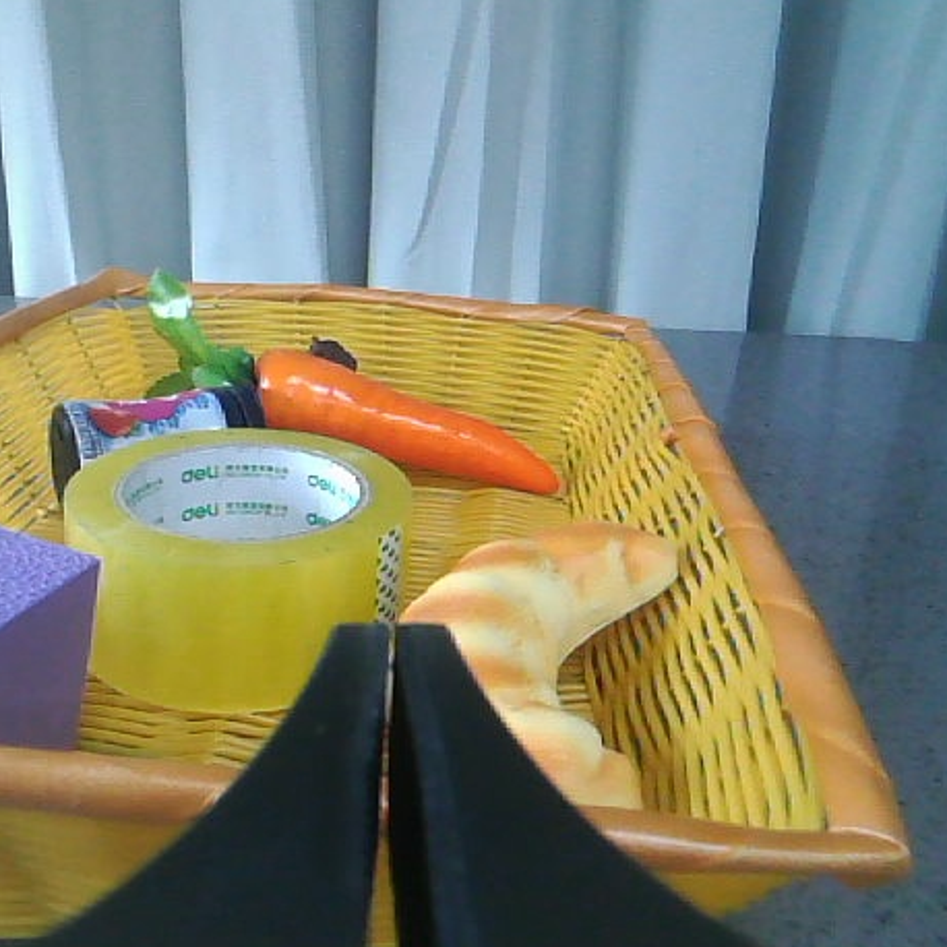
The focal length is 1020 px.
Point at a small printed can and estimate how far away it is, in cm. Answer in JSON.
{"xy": [89, 431], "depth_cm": 38.4}
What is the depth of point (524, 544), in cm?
30.4
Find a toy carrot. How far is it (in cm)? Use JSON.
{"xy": [309, 389], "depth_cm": 43.4}
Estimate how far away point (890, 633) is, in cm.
36.9
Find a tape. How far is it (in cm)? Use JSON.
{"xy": [162, 505], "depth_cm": 34.9}
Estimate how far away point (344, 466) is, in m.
0.349
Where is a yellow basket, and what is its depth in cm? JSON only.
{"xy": [718, 685], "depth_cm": 24.4}
